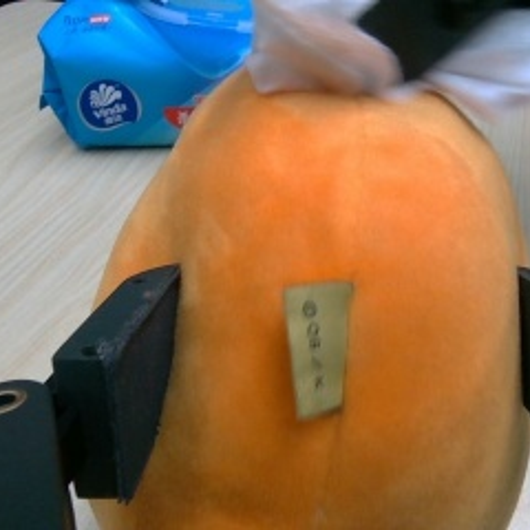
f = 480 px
Operator: Tell me the distance from the camera to the little sticker label. Give it in m. Tell me briefly.
Robot: The little sticker label sits 0.07 m from the camera.
Operator: how long the little sticker label is? Give it in m. Answer in a sentence.
Robot: Taking its longest dimension, the little sticker label measures about 0.02 m.
